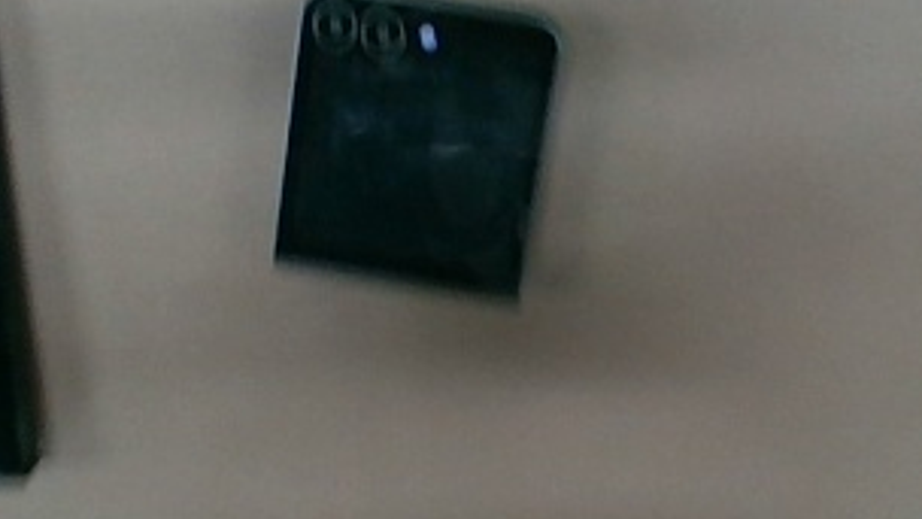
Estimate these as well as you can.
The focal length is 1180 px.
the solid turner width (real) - No solid turner visible
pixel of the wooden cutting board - Can't see any wooden cutting board
